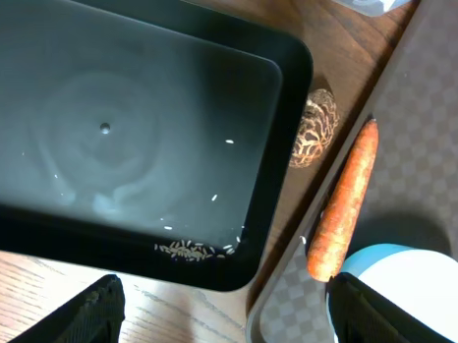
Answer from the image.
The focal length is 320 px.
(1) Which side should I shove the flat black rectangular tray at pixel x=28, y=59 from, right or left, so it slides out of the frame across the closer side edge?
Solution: right
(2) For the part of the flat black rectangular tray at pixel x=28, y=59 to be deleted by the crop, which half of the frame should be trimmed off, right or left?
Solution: left
